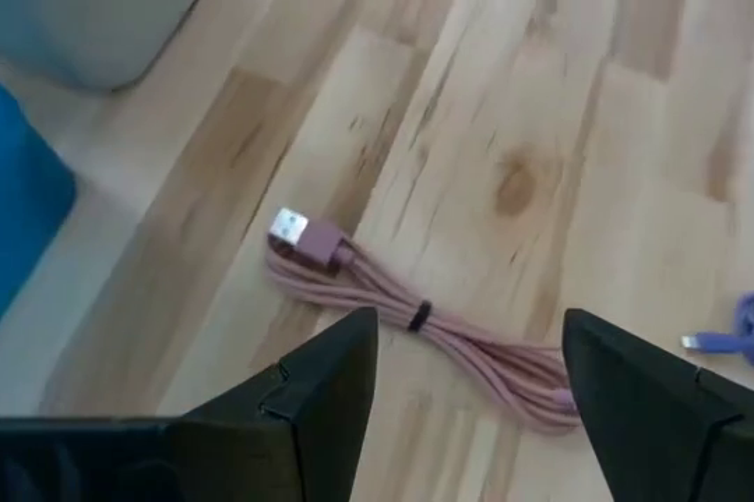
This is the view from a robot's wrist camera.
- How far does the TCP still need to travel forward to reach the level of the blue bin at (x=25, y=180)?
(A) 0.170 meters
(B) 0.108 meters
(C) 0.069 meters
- (C) 0.069 meters
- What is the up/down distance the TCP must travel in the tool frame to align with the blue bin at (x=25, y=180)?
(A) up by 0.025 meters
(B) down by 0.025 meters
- (A) up by 0.025 meters
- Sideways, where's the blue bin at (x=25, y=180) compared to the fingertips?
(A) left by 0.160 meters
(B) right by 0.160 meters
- (A) left by 0.160 meters
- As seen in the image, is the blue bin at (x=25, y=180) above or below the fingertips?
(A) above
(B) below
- (A) above
